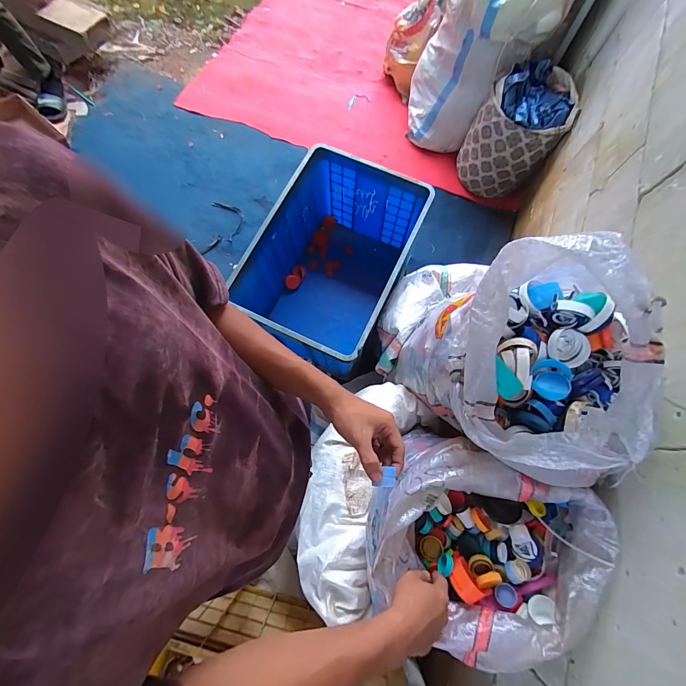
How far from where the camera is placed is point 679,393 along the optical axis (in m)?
0.532

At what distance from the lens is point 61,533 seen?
0.586 feet

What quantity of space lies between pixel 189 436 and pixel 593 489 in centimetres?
64.7

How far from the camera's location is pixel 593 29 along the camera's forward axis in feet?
4.874

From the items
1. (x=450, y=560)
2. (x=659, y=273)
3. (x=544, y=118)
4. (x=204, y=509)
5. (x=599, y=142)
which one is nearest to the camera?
(x=204, y=509)

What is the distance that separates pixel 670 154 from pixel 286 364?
3.160ft

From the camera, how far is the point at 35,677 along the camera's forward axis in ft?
0.540

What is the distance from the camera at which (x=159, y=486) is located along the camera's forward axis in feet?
0.828

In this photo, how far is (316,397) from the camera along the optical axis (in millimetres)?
478

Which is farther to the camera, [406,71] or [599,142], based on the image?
[406,71]

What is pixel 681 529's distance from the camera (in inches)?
18.08

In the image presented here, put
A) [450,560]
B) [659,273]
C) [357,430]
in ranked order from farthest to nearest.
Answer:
[659,273]
[450,560]
[357,430]

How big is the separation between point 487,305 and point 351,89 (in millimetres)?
2304

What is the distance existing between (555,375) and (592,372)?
0.184 ft

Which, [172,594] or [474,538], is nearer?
[172,594]

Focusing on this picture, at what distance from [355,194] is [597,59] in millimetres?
1227

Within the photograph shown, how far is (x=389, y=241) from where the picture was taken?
4.607 feet

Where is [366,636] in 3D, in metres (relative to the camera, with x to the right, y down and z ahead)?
(0.028, 0.350, 0.404)

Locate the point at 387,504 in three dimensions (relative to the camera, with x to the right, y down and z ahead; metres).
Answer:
(0.089, 0.323, 0.675)

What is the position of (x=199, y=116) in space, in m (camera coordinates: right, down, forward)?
(-0.839, -1.322, 1.976)

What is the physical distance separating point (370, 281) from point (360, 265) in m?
0.089

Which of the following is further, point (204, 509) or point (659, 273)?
point (659, 273)

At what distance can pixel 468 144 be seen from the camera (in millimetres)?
1681
